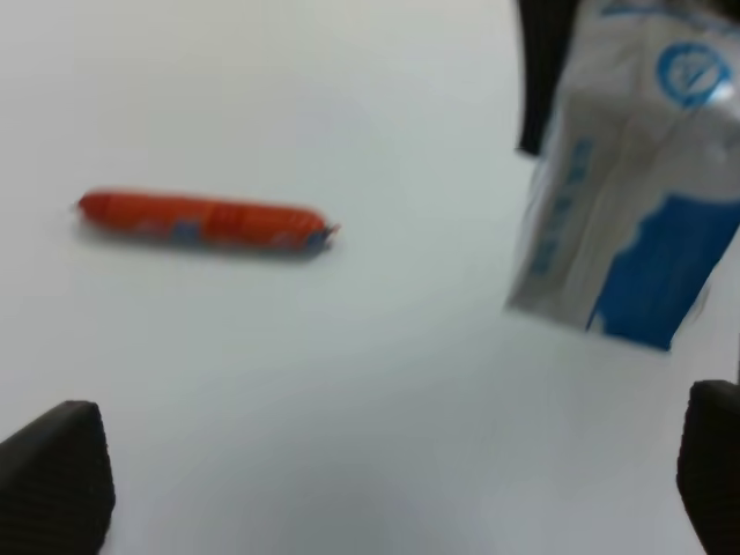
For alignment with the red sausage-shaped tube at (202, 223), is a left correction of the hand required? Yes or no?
Yes
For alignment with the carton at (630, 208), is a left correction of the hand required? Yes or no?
No
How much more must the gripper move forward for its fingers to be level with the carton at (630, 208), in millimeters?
48 millimeters
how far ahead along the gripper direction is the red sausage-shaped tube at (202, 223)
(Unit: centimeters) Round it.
32 centimeters
